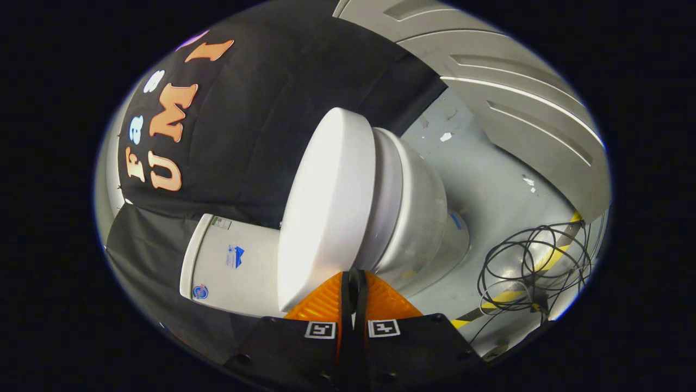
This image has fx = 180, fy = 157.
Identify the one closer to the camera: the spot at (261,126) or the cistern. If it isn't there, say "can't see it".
cistern
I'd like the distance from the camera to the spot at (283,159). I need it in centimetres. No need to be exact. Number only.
85
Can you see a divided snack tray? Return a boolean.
False
